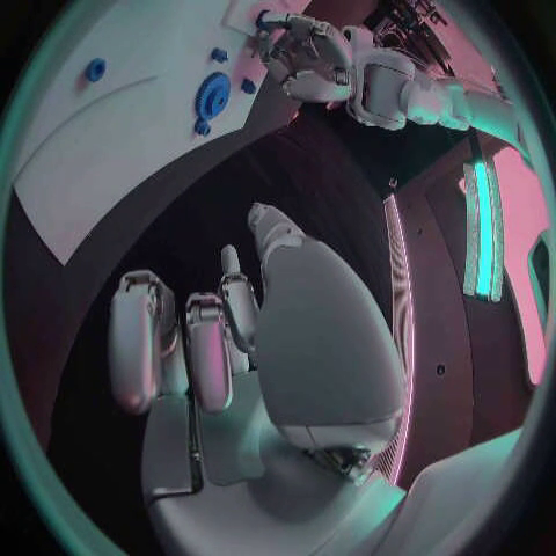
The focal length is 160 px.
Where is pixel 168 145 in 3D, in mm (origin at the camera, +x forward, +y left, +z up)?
(159, 147, 150)

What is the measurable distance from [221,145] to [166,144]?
0.183 meters

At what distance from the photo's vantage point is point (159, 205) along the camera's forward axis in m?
0.237

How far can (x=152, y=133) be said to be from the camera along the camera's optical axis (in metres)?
0.121

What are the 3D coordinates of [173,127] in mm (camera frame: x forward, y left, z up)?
(144, 133, 160)

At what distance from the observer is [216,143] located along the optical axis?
275mm

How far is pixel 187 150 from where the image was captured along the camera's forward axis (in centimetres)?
20.3

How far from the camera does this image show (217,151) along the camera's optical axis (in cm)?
30.5

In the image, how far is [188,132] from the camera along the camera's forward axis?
176mm

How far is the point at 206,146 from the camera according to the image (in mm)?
256

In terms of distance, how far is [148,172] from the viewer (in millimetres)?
157

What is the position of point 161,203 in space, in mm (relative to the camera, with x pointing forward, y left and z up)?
(239, 212, 115)

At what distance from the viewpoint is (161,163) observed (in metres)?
0.171
